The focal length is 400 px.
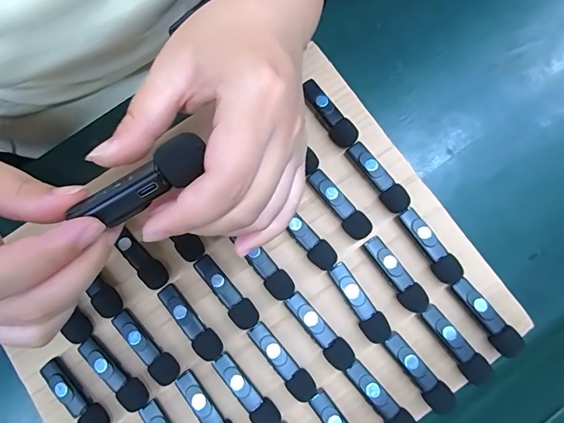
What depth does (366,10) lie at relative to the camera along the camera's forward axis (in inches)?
14.36

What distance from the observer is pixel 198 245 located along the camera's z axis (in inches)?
12.08

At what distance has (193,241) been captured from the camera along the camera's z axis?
1.004ft

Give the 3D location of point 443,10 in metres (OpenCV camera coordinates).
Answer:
(0.148, -0.186, 0.378)

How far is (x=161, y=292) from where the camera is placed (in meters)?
0.299

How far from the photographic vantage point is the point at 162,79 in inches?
6.82

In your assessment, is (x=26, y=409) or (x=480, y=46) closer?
(x=26, y=409)

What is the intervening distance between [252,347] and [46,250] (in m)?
0.203

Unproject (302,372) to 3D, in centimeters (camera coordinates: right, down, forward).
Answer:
(1.5, 11.9, 29.5)

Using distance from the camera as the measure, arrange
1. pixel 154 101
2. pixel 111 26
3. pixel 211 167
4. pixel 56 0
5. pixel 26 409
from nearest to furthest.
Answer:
pixel 211 167 → pixel 154 101 → pixel 56 0 → pixel 111 26 → pixel 26 409

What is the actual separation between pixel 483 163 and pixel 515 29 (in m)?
0.136

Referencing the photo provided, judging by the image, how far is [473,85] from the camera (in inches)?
14.23

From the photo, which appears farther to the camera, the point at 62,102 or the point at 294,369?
the point at 62,102

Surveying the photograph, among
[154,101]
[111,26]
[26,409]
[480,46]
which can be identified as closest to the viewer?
[154,101]

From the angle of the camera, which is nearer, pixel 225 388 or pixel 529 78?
pixel 225 388

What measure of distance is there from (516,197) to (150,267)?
303 mm

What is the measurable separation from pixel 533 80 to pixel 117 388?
425mm

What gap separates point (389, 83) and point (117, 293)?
0.942 ft

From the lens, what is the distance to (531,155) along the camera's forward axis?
0.352 meters

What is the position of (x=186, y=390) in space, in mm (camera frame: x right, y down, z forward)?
(-71, 132, 288)

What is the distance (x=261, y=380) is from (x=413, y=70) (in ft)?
0.953

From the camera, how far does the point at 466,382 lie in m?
0.305

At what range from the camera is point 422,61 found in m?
0.361
